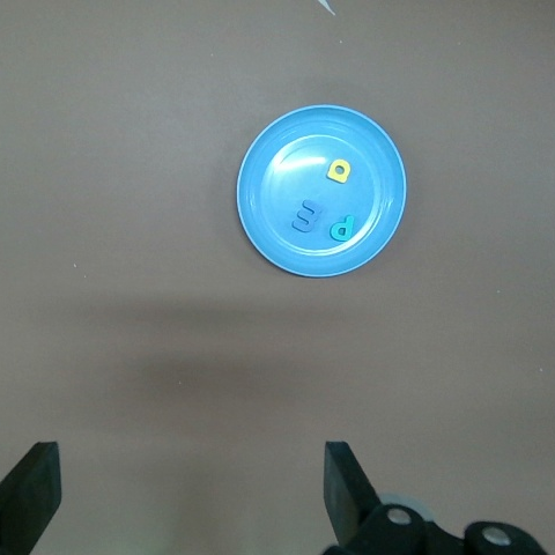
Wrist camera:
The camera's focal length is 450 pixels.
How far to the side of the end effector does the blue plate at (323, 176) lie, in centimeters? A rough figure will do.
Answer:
Just about 13 centimeters to the right.
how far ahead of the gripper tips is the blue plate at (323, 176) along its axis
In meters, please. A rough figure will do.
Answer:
Approx. 0.38 meters.
